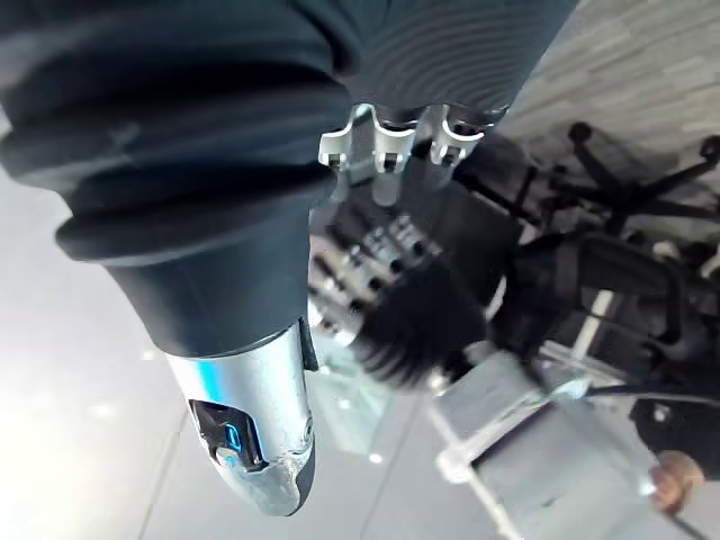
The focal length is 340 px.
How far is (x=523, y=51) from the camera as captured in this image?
0.271 ft

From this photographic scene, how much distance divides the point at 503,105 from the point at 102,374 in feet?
3.901

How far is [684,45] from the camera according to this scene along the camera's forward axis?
0.655 metres

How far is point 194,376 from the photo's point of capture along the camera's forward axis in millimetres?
74

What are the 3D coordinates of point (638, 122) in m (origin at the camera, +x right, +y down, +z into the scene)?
(0.763, -0.423, 0.896)

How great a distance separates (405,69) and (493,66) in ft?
0.076

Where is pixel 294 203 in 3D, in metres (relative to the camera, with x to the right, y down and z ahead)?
(-0.009, -0.013, 0.055)

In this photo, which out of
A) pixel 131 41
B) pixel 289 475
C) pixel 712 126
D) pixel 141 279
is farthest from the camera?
pixel 712 126

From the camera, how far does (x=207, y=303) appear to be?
0.062 m

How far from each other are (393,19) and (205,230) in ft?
0.154

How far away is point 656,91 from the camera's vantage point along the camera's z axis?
789 mm

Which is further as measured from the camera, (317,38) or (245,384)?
(245,384)

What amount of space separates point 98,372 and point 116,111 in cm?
118.8

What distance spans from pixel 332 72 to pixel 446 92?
0.131ft

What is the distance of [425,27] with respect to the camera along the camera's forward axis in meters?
0.061

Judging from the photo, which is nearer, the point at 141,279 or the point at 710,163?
the point at 141,279

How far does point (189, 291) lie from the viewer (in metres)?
0.060

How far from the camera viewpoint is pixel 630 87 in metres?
0.809

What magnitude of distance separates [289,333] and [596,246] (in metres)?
1.112

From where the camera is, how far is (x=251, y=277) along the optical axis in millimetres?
62

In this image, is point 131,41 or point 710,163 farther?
point 710,163

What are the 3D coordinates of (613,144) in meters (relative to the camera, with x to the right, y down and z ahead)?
(0.782, -0.408, 1.011)

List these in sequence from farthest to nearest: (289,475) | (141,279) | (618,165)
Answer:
(618,165) > (289,475) > (141,279)
